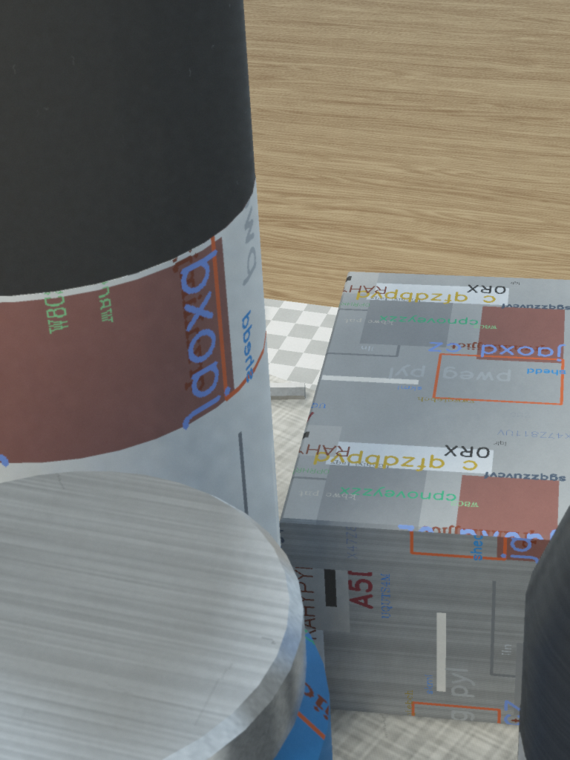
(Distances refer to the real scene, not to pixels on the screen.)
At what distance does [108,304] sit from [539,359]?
173 mm

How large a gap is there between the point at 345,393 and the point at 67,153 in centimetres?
16.3

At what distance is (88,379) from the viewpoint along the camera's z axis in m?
0.286

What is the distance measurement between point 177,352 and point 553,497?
0.118 metres

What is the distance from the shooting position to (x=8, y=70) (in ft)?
0.826

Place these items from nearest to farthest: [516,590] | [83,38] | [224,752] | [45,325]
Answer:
[224,752], [83,38], [45,325], [516,590]

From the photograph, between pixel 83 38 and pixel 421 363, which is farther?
pixel 421 363

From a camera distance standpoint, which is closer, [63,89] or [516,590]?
[63,89]

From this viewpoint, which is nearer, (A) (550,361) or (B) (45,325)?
(B) (45,325)

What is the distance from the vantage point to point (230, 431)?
0.314 m

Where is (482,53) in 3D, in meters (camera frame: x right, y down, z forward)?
(0.358, -0.594, 2.776)

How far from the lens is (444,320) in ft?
1.440

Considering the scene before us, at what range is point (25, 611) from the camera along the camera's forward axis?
0.750 feet

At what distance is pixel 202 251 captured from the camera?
0.945 feet

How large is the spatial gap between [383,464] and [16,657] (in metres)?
0.175

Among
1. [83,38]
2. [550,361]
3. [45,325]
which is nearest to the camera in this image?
[83,38]

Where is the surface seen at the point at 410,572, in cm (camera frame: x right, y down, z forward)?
(3.0, 4.6, 36.8)

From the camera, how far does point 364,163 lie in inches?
94.79

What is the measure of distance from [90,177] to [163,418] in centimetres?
5.5

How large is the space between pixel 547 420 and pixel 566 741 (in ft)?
0.621

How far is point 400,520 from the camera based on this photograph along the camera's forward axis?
36.3cm

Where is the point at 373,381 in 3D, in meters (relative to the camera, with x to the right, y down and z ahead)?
(0.024, 0.001, 0.414)

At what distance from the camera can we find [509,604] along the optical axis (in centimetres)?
36.8
